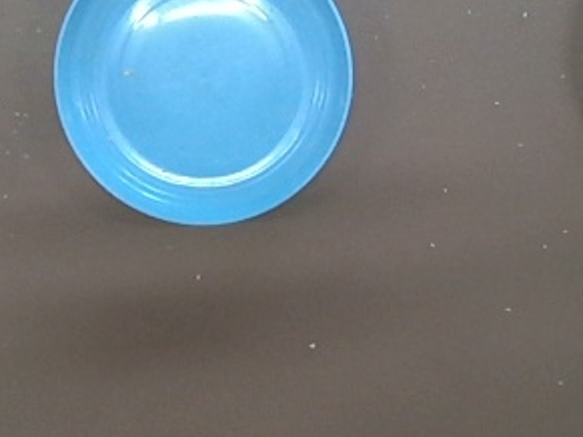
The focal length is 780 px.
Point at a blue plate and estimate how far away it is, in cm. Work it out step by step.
Location: (205, 65)
Edge pixels: (55, 75), (351, 75)
Apparent size = 351 - 55 = 296 px
True size: about 19.8 cm
Depth = focal length * true size / apparent size = 780 * 19.8 / 296 = 52.2 cm
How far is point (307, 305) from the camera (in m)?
0.573
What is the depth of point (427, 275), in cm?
57.2
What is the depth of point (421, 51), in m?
0.544
